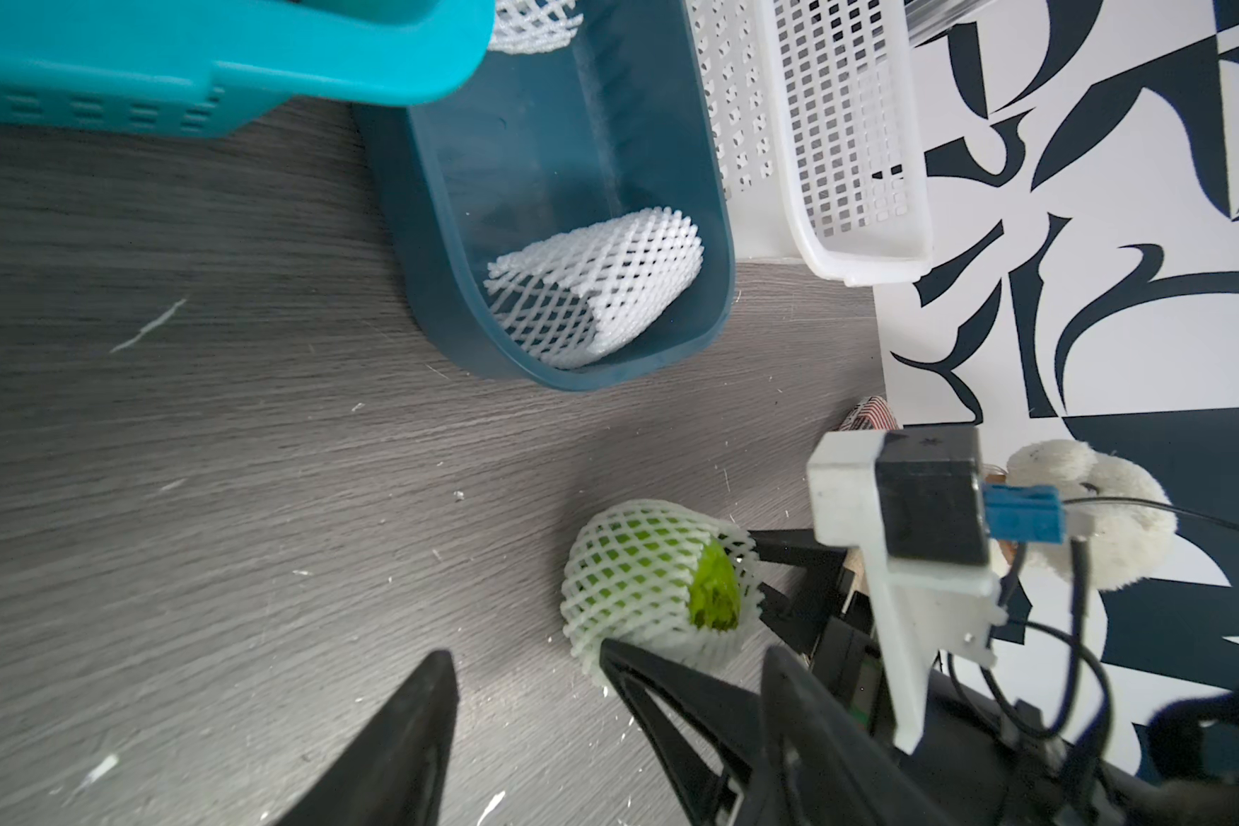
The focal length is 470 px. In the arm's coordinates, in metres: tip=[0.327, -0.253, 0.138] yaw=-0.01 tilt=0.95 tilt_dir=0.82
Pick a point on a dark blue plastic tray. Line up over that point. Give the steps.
Dark blue plastic tray: at (642, 368)
Spot straight below the gripper: (384, 592)
Offset right in the image: about 0.073 m
Offset up in the image: about 0.083 m
Image right, in the arm's axes = (cos(yaw), sin(yaw)) = (cos(-0.01), sin(-0.01)) = (1.000, -0.010)
Image up, in the arm's axes = (-sin(yaw), cos(yaw)) = (0.010, 1.000)
Move = offset right * image right + offset up * image up = 0.073 * (1.000, -0.010) + 0.083 * (0.010, 1.000) = (0.074, 0.082) m
New position = tip + move = (0.327, -0.253) + (0.074, 0.082) = (0.401, -0.171) m
Length of the move = sqrt(0.074^2 + 0.082^2) = 0.110 m
Already lined up (within 0.02 m)? 0.110 >= 0.02, so no
